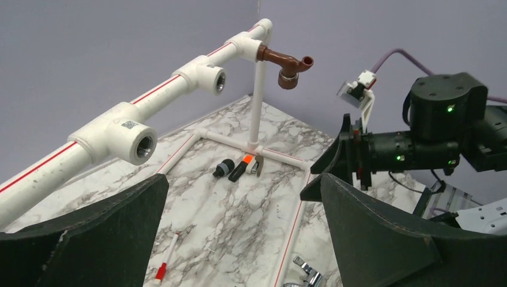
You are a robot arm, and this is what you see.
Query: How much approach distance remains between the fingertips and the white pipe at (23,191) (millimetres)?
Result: The white pipe at (23,191) lies ahead of the gripper tips, along the gripper axis, by 12 mm.
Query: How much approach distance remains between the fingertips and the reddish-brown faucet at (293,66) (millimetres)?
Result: The reddish-brown faucet at (293,66) lies ahead of the gripper tips, along the gripper axis, by 307 mm.
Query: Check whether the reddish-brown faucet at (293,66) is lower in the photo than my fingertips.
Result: No.
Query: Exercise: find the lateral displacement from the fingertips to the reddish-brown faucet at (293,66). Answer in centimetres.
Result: The left-right offset of the reddish-brown faucet at (293,66) with respect to the end effector is 7.3 cm to the right.
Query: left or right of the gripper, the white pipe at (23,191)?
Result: Relative to the gripper, the white pipe at (23,191) is on the left.
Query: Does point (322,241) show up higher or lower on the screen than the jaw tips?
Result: In the picture, point (322,241) appears lower than the jaw tips.
